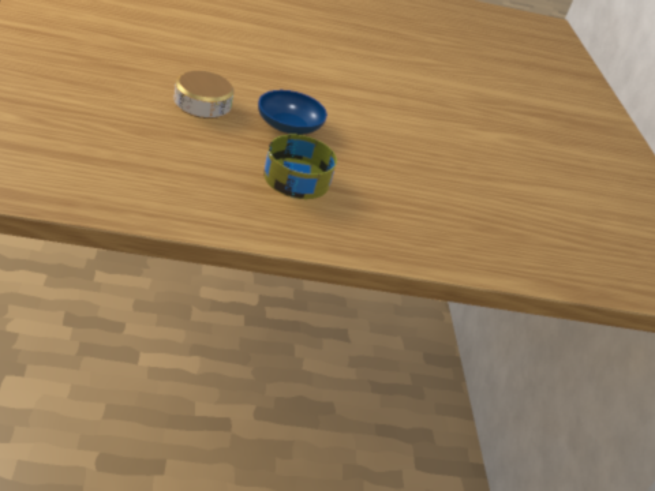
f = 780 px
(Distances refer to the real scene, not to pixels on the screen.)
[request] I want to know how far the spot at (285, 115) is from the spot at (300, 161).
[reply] about 12.0 cm
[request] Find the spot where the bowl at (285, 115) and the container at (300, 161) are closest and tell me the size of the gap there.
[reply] about 4.0 cm
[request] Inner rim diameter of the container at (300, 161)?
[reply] about 9.0 cm
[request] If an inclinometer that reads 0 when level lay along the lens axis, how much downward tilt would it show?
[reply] about 38 degrees
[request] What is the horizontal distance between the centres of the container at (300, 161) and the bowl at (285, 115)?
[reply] about 13.8 cm
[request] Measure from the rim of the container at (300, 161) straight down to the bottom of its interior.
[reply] about 3.8 cm
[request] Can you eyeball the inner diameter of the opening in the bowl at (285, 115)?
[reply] about 9.7 cm
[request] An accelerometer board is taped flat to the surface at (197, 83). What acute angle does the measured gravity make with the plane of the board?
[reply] about 90 degrees
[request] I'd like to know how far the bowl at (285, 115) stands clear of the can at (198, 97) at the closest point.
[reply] about 3.8 cm
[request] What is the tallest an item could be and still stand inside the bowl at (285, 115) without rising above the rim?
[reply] about 2.6 cm
